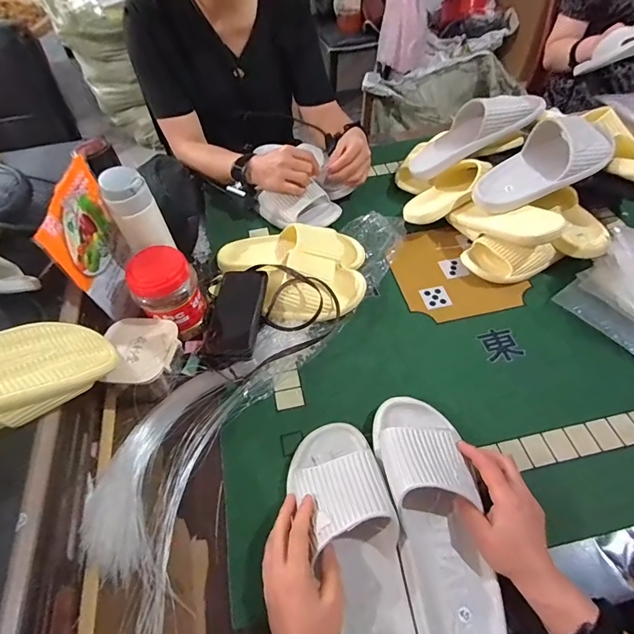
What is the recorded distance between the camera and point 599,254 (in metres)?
0.642

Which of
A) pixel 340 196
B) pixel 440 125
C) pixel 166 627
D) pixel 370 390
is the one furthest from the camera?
pixel 440 125

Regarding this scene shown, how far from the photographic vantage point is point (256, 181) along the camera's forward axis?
2.604 ft

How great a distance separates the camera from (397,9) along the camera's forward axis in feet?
6.716

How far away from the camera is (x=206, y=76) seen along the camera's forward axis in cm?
92.4

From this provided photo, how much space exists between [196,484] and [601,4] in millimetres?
1617

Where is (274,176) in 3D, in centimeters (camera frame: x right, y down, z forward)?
(-8.0, -26.6, 76.3)

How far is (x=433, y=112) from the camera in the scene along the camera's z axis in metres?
1.161

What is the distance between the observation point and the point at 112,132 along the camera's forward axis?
91.51 inches

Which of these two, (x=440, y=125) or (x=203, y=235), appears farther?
(x=440, y=125)

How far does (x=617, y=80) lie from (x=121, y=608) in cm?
171.0

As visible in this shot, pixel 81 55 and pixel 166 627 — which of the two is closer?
pixel 166 627

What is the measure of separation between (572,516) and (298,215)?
2.071 feet

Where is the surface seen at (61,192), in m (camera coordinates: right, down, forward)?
(-0.345, -0.168, 0.544)

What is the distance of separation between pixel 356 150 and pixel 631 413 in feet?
2.017

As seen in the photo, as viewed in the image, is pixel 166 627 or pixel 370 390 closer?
pixel 166 627

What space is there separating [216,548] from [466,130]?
2.616ft

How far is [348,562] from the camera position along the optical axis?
1.419 feet

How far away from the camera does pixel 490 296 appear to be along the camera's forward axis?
0.684 meters

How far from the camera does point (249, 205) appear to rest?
2.675 ft

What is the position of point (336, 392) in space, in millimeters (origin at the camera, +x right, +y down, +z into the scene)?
(29, 111, 591)

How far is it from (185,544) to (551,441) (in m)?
0.475

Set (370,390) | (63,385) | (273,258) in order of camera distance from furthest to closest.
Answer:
(273,258) → (370,390) → (63,385)
